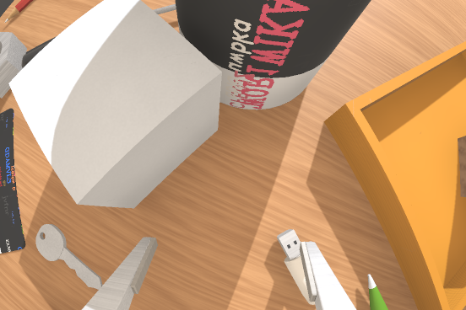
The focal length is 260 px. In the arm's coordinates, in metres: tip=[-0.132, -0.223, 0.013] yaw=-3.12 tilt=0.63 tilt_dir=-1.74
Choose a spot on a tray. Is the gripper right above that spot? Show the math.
Tray: pixel (430, 173)
Going straight down, the gripper lands at: (225, 242)
Error right in the image ~ 0.127 m
Error up in the image ~ 0.036 m
Image right, in the arm's axes = (cos(yaw), sin(yaw)) = (cos(-3.12), sin(-3.12)) = (-1.000, -0.022)
Image up, in the arm's axes = (-sin(yaw), cos(yaw)) = (0.022, -1.000)
Move = error right * image right + error up * image up = 0.127 * (-1.000, -0.022) + 0.036 * (0.022, -1.000) = (-0.126, -0.039) m
New position = tip + move = (-0.132, -0.223) + (-0.126, -0.039) = (-0.258, -0.262) m
Distance to move = sqrt((-0.126)**2 + (-0.039)**2) = 0.132 m
Lined up (within 0.02 m)? 0.132 >= 0.02, so no
